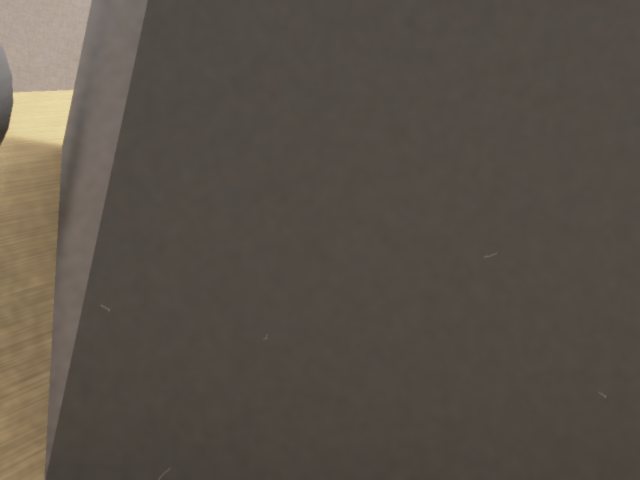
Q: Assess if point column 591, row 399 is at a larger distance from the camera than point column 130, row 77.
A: Yes
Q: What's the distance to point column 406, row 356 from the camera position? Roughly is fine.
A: The photo places point column 406, row 356 at a depth of 0.23 meters.
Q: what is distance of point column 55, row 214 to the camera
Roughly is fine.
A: Relative to the camera, point column 55, row 214 sits at a depth of 0.40 meters.
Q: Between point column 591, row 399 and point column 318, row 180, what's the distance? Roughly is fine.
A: The segment joining point column 591, row 399 and point column 318, row 180 has a length of 0.07 meters.
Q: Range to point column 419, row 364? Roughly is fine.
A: The camera depth at point column 419, row 364 is 0.23 meters.
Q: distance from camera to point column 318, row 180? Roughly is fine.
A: Along the camera's viewing axis, point column 318, row 180 is 0.21 meters out.
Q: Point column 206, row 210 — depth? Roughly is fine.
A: The depth of point column 206, row 210 is 0.21 meters.
